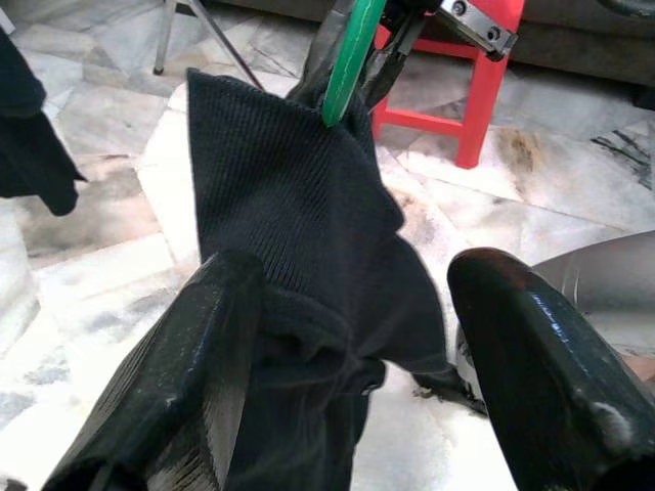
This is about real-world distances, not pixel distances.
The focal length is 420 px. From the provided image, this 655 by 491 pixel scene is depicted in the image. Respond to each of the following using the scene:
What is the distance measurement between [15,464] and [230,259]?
0.99 m

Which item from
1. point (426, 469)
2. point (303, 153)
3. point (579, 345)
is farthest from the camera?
point (426, 469)

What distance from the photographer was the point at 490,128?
1203 millimetres

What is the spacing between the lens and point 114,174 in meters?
1.10

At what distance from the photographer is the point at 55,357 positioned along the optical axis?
34.20 inches

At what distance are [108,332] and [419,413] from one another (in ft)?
2.23

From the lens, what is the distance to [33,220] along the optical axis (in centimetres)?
102.9

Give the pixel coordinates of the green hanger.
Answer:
[348, 60]

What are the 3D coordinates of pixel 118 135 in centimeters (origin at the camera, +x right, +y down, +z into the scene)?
(-61.1, -30.7, 116.5)

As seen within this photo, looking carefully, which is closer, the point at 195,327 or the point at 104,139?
the point at 195,327

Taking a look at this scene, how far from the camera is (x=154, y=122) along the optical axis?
119.1 cm

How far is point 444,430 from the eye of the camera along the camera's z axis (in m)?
0.80

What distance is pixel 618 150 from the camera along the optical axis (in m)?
1.16

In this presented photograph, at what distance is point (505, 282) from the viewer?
0.08 metres

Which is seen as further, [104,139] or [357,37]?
[104,139]

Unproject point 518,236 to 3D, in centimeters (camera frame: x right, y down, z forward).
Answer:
(46.2, -1.6, 102.1)

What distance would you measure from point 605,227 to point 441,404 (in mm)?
635
